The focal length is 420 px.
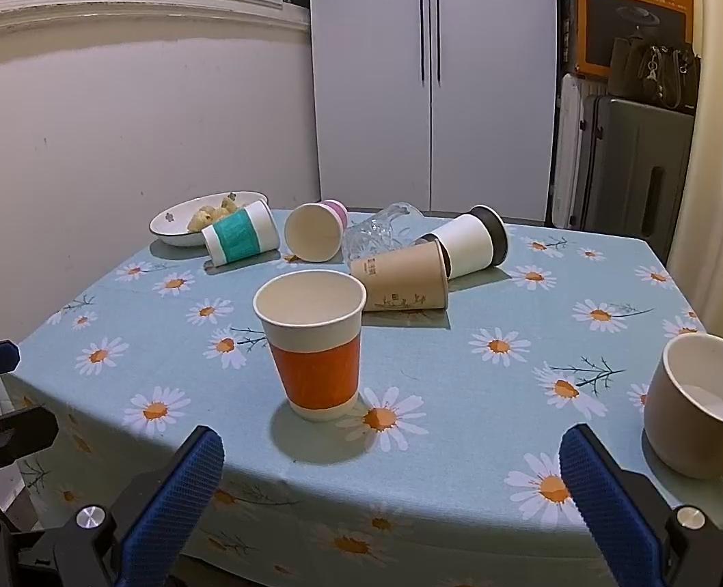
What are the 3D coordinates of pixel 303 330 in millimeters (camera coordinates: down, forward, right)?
(21, 246, -35)

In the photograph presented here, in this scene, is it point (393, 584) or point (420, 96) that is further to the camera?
point (420, 96)

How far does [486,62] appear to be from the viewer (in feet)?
4.639

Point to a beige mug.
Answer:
(709, 404)

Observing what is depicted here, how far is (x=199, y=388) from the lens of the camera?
33.2cm

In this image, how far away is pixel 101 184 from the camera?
2.573ft

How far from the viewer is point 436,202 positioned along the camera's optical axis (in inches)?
69.52

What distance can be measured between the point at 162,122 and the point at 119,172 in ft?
0.638

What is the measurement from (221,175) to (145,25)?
21.62 inches

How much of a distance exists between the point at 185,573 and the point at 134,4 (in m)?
1.174

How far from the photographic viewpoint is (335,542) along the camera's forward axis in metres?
0.269

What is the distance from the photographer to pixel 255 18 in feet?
3.898

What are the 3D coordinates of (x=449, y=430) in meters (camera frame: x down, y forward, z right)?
(0.096, 0.278, 0.061)

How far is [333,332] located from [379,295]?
14.6 cm

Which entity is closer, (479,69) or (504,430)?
(504,430)

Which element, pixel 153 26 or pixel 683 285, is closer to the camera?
pixel 153 26

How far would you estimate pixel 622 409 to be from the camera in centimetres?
27.4

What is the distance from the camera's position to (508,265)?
498 millimetres

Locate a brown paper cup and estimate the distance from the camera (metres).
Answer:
(404, 277), 0.385 metres
